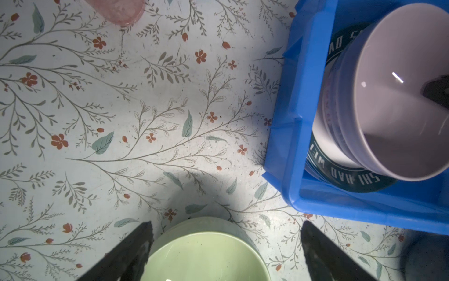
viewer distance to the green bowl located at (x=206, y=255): 231 millimeters
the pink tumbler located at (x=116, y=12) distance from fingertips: 238 millimeters
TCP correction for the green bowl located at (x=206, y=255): 25 millimeters left, 156 millimeters down
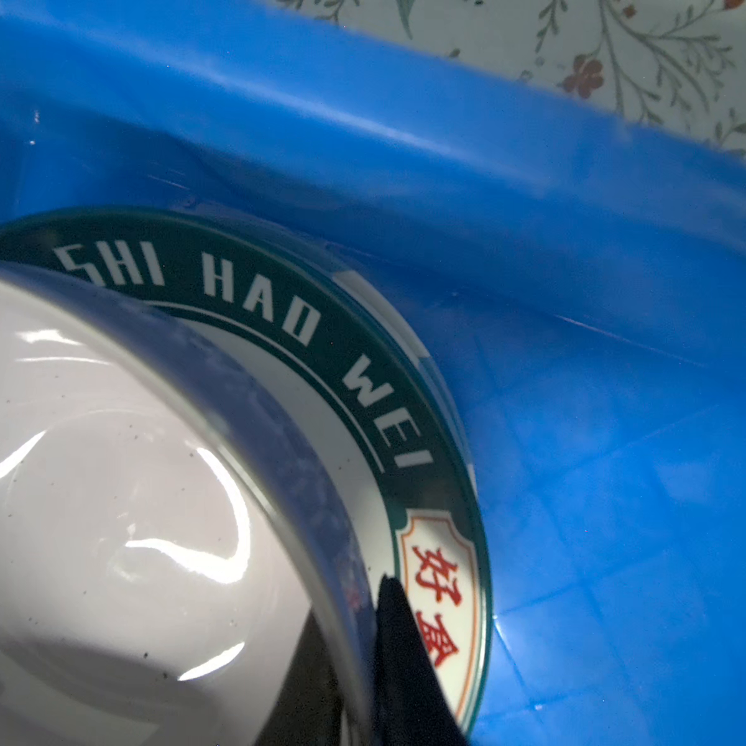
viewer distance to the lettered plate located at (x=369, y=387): 111 millimeters
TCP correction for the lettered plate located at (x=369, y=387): 3 millimeters right, 32 millimeters up
